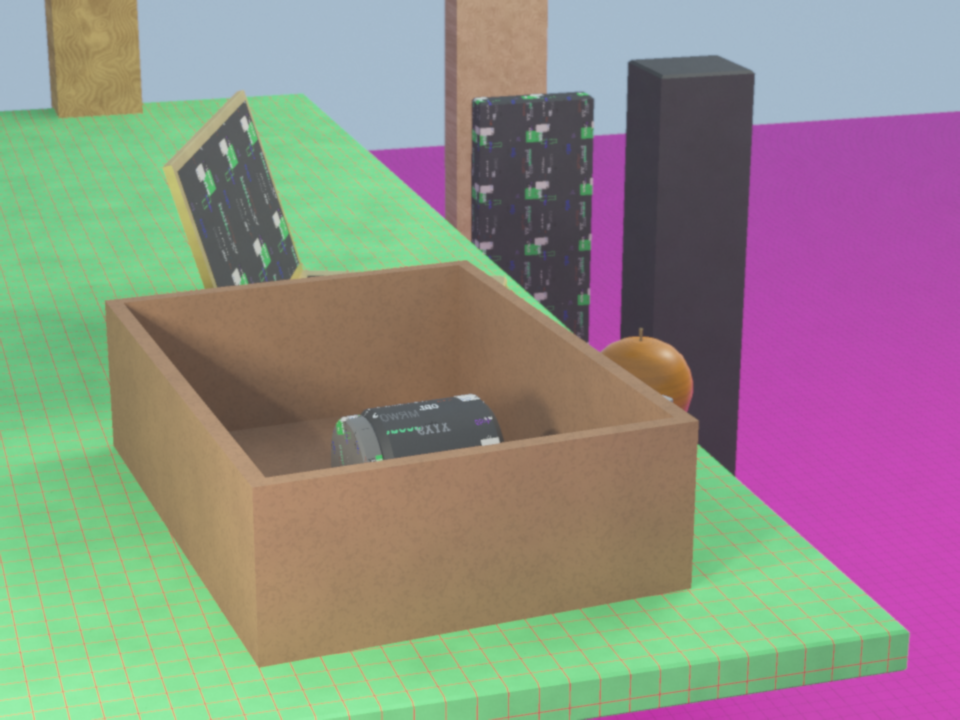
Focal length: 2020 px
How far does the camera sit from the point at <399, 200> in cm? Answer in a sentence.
I'd say 231 centimeters.
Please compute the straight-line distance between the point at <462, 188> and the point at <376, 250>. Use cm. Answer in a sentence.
It comes to 172 centimeters.
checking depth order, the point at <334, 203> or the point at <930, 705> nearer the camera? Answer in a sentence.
The point at <334, 203> is nearer the lens.
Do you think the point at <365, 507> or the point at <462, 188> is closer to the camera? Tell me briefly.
The point at <365, 507>, it seems.
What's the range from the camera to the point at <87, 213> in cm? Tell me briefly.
Close to 225 centimeters.
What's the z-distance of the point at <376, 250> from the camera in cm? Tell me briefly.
About 212 centimeters from the camera.
